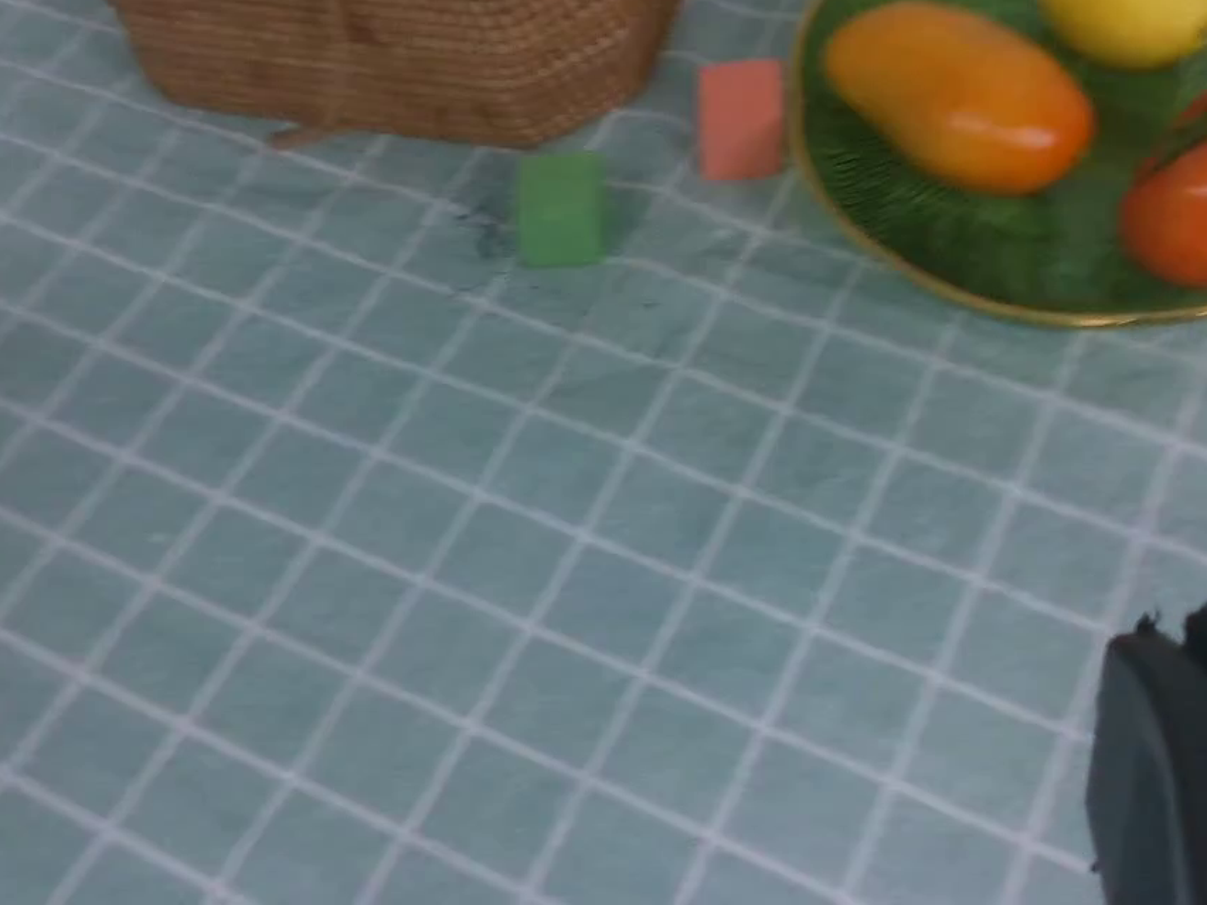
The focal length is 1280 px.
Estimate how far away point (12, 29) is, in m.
0.744
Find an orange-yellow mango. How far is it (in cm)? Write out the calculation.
Position in the image: (956, 98)
Opposite edges: (833, 34), (1078, 157)
Size in the image = sqrt((1078 - 833)^2 + (157 - 34)^2) = 274 px
Real size: about 11.9 cm
Distance = focal length * real size / size in the image = 1280 * 11.9 / 274 = 55.6 cm
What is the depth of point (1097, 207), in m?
0.562
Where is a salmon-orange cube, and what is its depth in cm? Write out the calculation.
Position in the image: (741, 119)
Opposite edges: (740, 61), (740, 179)
Size in the image = 179 - 61 = 118 px
Real size: about 5.2 cm
Distance = focal length * real size / size in the image = 1280 * 5.2 / 118 = 56.4 cm
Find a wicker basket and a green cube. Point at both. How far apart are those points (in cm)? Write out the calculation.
Wicker basket: pixel (384, 12), depth: about 56.7 cm
Green cube: pixel (561, 208), depth: about 55.6 cm
Offset in the image plane: about 11.8 cm
Depth offset = 56.7 - 55.6 = 1.1 cm
Straight-line distance = sqrt(offset in the image plane^2 + depth offset^2) = sqrt(11.8^2 + 1.1^2) = 11.9 cm
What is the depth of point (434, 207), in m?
0.618
